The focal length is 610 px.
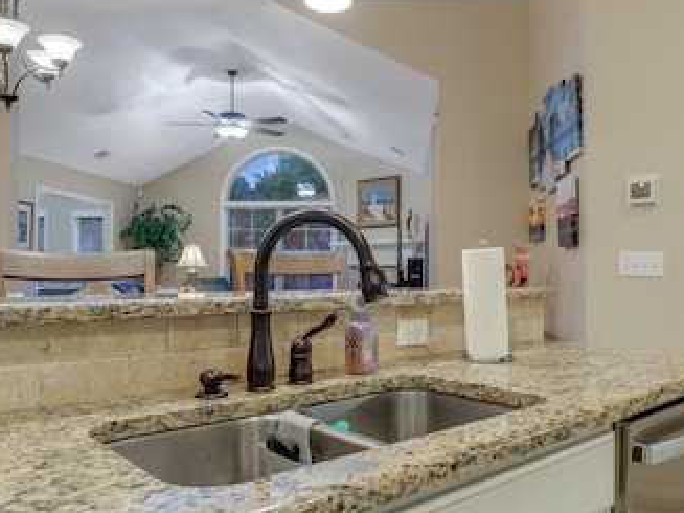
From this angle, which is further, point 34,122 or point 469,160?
point 34,122

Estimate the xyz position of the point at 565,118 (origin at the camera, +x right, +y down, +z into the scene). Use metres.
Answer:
(1.11, -0.68, 2.96)

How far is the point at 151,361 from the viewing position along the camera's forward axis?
1.20 metres

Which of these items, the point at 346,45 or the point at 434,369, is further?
the point at 346,45

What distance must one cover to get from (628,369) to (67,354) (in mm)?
1154

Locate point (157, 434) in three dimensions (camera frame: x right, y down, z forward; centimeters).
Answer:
(-30, 29, 102)

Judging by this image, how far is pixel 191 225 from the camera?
9.85 meters

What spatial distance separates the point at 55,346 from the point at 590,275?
89.0 inches

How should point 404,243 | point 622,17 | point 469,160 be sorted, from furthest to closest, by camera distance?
point 404,243 → point 469,160 → point 622,17

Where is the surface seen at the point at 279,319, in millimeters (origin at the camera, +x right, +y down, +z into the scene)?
(-133, 138, 1357)

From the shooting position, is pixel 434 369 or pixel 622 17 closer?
pixel 434 369

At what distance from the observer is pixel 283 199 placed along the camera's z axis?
10.0 meters

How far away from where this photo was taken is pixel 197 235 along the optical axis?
9.91 metres

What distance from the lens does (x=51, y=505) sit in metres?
0.65

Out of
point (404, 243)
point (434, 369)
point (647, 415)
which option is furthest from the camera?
point (404, 243)

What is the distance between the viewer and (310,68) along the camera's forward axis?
18.5 ft

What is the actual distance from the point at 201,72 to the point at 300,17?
9.31ft

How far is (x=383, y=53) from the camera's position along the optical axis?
14.1ft

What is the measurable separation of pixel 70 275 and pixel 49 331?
752mm

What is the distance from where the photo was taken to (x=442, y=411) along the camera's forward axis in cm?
127

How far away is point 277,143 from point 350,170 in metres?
1.34

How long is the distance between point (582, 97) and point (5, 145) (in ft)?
14.0

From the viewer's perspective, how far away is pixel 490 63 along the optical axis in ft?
13.6
